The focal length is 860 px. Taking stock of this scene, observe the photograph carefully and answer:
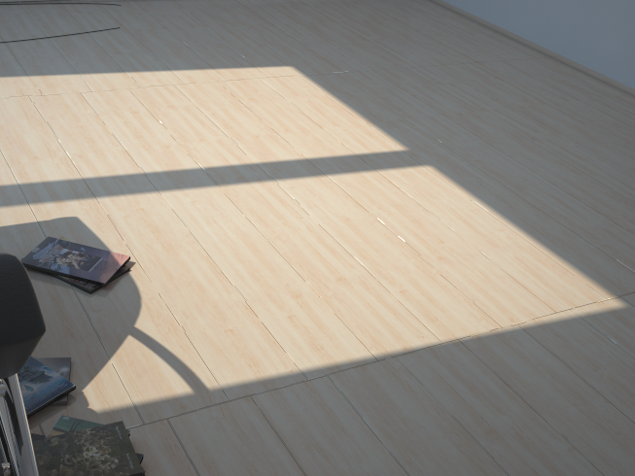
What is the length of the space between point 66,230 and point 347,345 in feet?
3.74

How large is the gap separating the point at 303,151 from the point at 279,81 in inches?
36.7

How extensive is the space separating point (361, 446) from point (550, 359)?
0.79 metres

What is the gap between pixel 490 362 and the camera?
2728 millimetres

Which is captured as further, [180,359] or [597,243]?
[597,243]

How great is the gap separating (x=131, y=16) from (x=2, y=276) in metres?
4.67

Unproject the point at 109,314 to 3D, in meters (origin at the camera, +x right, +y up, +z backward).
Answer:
(-0.65, -0.24, -2.72)

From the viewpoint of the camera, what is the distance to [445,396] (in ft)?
8.38

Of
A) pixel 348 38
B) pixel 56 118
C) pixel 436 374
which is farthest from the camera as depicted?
pixel 348 38

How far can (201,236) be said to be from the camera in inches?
126

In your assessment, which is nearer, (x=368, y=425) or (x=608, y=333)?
(x=368, y=425)

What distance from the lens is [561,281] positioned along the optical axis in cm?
322

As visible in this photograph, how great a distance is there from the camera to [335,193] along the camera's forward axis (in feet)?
11.9

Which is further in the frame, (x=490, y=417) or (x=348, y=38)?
(x=348, y=38)

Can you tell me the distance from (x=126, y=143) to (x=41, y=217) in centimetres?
75

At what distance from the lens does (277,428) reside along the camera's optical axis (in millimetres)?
2355

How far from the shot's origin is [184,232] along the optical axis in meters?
3.21

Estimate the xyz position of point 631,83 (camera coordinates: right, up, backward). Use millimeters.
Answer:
(1924, 951, -5263)

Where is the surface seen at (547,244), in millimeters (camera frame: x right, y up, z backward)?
(922, -25, -3459)

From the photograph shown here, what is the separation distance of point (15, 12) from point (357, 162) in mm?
2700

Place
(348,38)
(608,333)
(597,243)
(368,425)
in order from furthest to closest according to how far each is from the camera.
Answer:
(348,38) → (597,243) → (608,333) → (368,425)

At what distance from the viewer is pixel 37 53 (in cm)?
470

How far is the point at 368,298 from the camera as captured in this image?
2963 millimetres
